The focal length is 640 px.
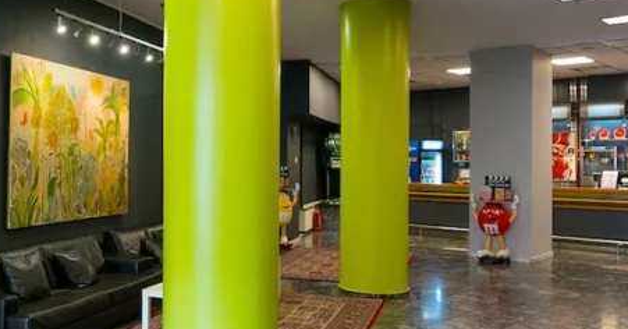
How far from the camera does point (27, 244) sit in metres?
5.95

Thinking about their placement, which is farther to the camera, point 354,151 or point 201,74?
point 354,151

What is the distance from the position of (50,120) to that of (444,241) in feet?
28.8

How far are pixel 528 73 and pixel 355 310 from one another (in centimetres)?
559

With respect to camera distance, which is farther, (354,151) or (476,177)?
(476,177)

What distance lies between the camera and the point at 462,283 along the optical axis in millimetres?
8810

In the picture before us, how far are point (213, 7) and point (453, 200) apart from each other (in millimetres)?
11109

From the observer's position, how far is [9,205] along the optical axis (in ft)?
18.5

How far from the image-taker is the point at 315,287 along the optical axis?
8176 mm

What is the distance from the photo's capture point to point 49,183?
20.3 feet

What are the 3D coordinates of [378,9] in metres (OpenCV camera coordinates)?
(0.69, -1.80, 7.75)

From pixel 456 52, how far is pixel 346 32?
4.04 meters

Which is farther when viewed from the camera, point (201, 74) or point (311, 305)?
point (311, 305)

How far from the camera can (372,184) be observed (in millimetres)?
7742

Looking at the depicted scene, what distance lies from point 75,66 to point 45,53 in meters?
0.52

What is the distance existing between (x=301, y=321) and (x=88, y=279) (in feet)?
6.99

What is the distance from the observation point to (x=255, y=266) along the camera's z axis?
393cm

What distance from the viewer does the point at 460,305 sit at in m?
7.45

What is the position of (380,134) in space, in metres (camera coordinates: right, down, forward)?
(0.72, -0.35, 7.75)

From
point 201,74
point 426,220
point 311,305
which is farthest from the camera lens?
point 426,220

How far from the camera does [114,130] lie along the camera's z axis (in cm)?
733

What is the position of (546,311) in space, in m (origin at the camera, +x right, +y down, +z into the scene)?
(2.39, 1.56, 7.32)

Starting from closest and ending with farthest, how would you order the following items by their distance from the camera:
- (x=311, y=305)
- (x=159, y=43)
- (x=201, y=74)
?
1. (x=201, y=74)
2. (x=311, y=305)
3. (x=159, y=43)
